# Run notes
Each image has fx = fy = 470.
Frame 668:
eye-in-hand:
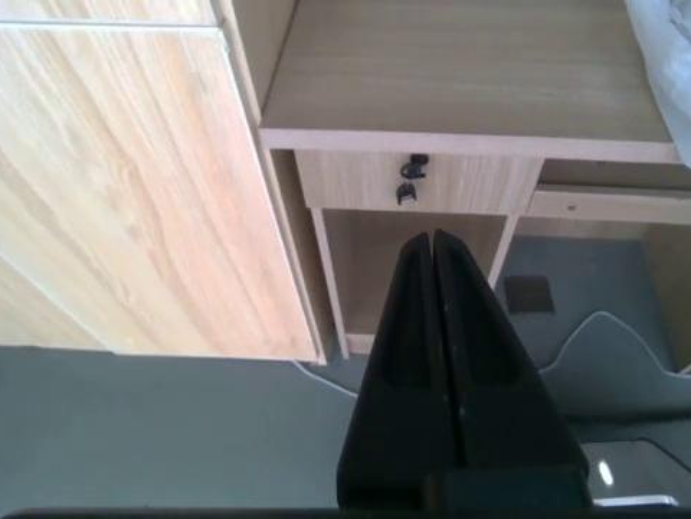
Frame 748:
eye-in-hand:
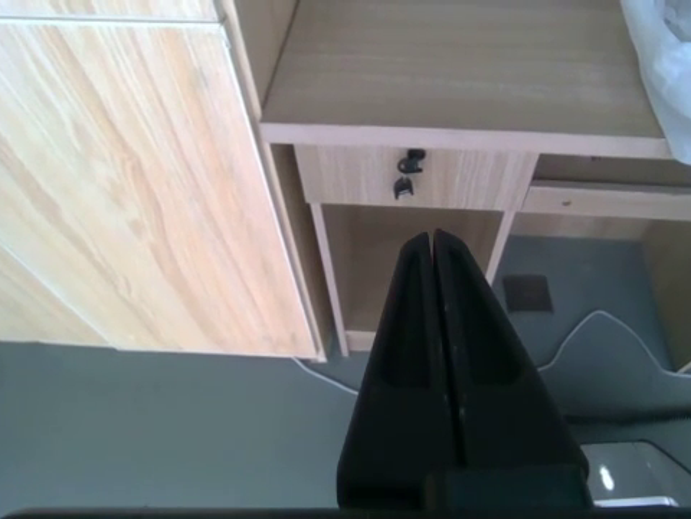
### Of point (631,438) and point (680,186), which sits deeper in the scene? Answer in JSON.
{"answer": "point (631,438)"}

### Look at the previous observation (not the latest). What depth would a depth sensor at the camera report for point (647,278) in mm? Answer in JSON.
{"answer_mm": 1192}

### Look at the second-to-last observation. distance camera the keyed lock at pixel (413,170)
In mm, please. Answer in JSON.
{"answer_mm": 547}

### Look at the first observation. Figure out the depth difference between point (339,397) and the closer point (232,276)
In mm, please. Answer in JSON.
{"answer_mm": 308}

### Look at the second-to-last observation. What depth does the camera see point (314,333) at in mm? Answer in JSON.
{"answer_mm": 940}

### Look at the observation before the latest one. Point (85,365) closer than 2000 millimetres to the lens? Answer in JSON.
{"answer": true}

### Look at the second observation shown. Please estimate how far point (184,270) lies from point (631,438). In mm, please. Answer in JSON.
{"answer_mm": 976}

